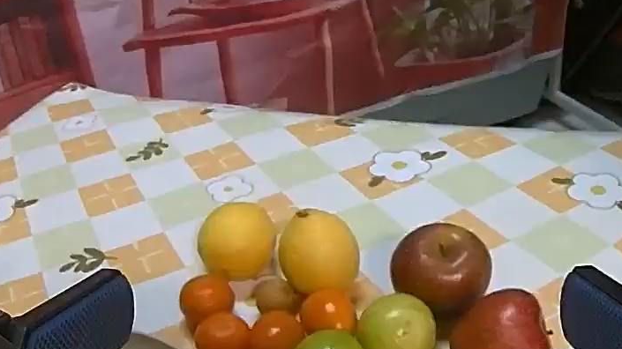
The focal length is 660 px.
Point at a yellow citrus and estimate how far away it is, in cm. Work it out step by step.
Location: (236, 232)
Edges: (236, 202), (236, 279)
Apparent span = 279 - 202 = 77 px
Physical span ≈ 5.5 cm
Distance = focal length × physical span / apparent span = 660 × 5.5 / 77 = 47.1 cm
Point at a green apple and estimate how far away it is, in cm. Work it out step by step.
Location: (399, 323)
Edges: (358, 339), (434, 320)
Apparent span = √((434 - 358)² + (339 - 320)²) = 78 px
Physical span ≈ 4.6 cm
Distance = focal length × physical span / apparent span = 660 × 4.6 / 78 = 38.9 cm
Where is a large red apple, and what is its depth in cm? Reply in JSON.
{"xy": [501, 347], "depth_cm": 33.8}
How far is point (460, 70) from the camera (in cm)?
134.7
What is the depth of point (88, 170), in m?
0.615
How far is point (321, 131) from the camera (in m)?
0.657
